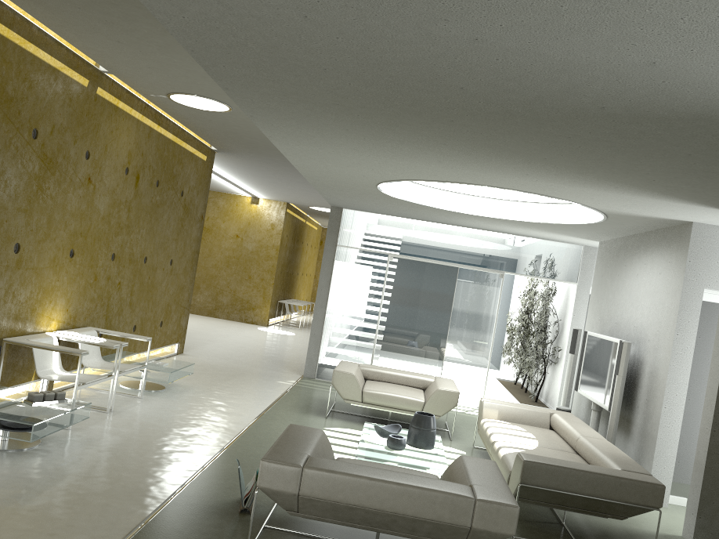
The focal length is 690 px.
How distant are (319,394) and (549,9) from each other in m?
7.64

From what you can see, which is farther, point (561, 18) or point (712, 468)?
point (712, 468)

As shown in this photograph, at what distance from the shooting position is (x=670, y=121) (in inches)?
139

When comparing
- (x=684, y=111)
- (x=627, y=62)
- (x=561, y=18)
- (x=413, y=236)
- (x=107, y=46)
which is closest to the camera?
(x=561, y=18)

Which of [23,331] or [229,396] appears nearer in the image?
[23,331]

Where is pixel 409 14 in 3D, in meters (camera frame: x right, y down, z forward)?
(0.19, -0.97, 2.67)

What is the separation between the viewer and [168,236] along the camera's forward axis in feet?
31.6

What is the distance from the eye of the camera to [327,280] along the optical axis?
35.5 ft

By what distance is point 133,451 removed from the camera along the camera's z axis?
18.2ft

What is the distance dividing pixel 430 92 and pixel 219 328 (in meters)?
12.8

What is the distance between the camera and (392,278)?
10.7 metres

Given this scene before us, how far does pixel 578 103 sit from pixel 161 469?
3891mm

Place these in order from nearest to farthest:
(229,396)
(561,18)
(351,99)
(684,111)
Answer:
(561,18)
(684,111)
(351,99)
(229,396)

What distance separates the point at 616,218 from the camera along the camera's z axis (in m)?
7.19

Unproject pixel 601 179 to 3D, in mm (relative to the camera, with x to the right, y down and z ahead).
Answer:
(1816, -680, 5272)

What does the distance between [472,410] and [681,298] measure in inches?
169

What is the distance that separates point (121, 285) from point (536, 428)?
5.03 metres

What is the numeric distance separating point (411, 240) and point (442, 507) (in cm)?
713

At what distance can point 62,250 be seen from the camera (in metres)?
6.74

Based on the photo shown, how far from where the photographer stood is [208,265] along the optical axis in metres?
18.2

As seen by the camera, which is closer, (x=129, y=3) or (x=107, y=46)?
(x=129, y=3)

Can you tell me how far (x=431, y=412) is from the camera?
26.0 ft

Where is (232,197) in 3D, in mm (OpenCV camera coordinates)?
(-3344, -1901, 18207)
